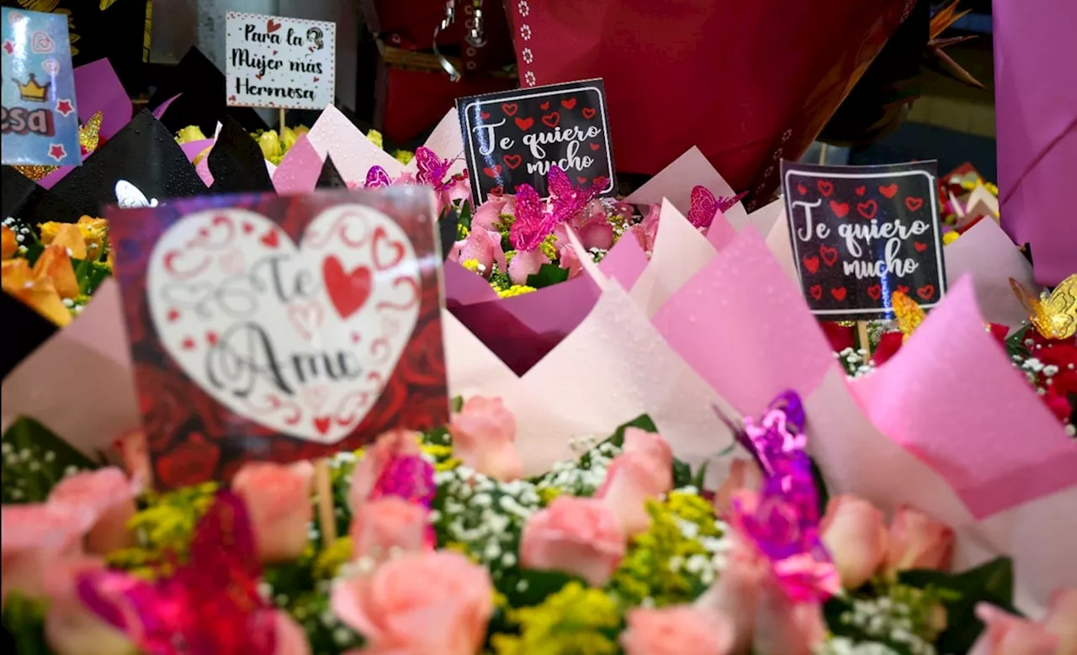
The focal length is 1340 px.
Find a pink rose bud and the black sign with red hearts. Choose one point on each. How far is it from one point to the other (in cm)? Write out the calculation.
Pink rose bud: pixel (419, 604), depth ≈ 41.4 cm
Black sign with red hearts: pixel (864, 237), depth ≈ 66.6 cm
Offset across the image ≈ 23.8 cm
Depth offset = 66.6 − 41.4 = 25.2 cm
Straight-line distance = √(offset across the image² + depth offset²) = √(23.8² + 25.2²) = 34.7 cm
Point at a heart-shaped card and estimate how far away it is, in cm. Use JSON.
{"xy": [283, 320], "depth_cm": 47.1}
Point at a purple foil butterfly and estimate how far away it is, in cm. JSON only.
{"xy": [785, 504], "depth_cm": 46.7}
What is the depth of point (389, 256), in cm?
48.7
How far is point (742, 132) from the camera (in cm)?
96.7
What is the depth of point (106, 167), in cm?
81.0
